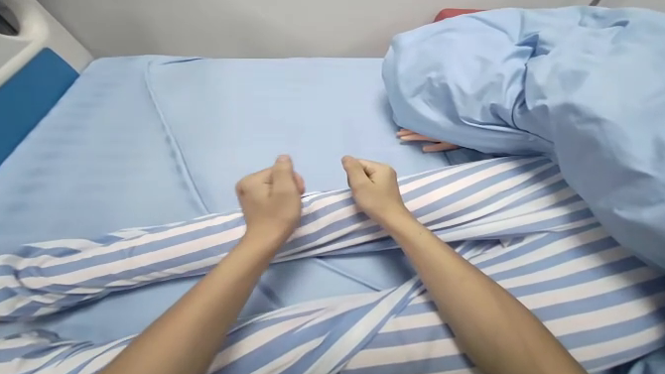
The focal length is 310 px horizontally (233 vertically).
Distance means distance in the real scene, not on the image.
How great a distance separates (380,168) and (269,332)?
0.802 ft

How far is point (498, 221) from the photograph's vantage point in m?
0.39

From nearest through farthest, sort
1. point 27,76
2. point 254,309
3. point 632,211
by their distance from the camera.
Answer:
point 632,211
point 254,309
point 27,76

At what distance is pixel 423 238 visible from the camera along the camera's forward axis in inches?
12.71

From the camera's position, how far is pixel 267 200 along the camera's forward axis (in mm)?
302

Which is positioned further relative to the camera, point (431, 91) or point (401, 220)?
point (431, 91)

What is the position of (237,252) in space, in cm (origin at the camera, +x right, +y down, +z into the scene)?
(-7.9, 7.0, 28.8)

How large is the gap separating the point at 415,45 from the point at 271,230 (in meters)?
0.45

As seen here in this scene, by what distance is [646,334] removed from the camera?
30.9cm

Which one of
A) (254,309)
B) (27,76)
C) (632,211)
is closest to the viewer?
(632,211)

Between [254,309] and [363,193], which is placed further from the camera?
[254,309]

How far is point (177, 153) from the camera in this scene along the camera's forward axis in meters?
0.58

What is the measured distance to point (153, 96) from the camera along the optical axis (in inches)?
26.27

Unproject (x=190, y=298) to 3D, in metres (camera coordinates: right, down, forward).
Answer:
(-0.105, 0.108, 0.267)

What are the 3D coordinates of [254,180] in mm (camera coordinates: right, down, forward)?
(-73, -11, 310)

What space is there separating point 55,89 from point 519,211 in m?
0.90

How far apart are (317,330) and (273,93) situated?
1.878 feet

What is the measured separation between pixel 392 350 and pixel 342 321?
5.9cm

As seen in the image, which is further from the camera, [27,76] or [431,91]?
[27,76]

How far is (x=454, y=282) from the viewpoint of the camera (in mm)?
294

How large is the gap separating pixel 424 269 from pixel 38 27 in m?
0.89

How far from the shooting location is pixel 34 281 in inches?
15.68

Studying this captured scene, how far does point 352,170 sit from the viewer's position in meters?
0.36
